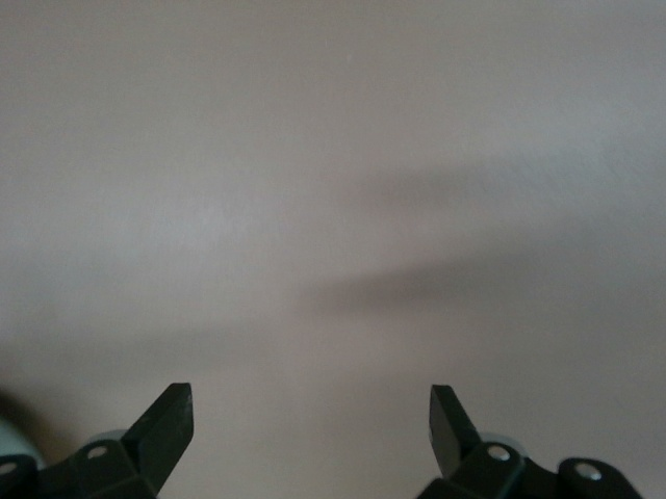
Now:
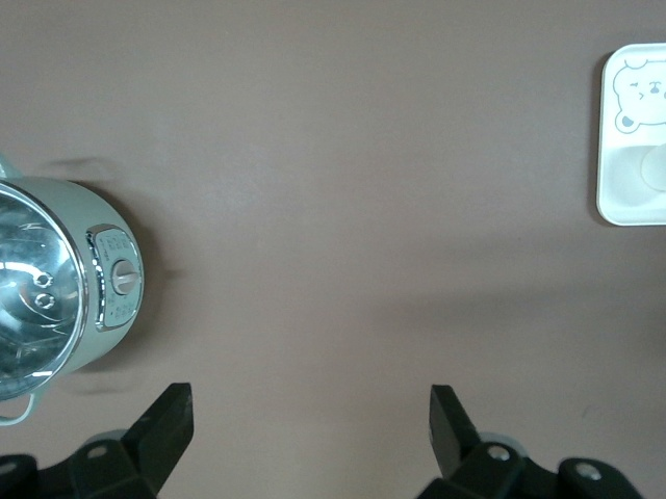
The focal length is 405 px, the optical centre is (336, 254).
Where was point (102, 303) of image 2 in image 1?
out of view
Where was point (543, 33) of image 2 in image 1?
[636, 97]
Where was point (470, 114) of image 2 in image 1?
[533, 228]
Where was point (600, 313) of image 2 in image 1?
out of view
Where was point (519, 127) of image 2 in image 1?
[607, 239]
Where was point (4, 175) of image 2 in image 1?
out of view
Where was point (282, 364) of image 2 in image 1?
out of view
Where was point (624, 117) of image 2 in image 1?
out of view
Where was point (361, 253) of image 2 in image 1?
[385, 440]
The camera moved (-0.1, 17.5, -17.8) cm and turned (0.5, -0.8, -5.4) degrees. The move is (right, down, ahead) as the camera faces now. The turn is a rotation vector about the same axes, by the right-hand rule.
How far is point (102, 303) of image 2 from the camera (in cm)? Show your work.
Same point in image 1: out of view, so can't triangulate
Depth: about 43.4 cm
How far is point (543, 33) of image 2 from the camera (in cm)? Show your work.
Same point in image 1: (636, 97)
Lens distortion: small
Without the rotation = (636, 97) rotated by (-0.5, 0.8, 5.4) degrees = (657, 129)
Parallax in x = 657 - 543 = 114 px
Pixels from centre = 657 - 336 = 321 px
Depth = (focal length * move right - pixels from centre * move ahead) / parallax = (405 * (-0.1) - 321 * (-17.8)) / 114 = (-40.5 - (-5713.8)) / 114 = 5673.3 / 114 = 49.8 cm
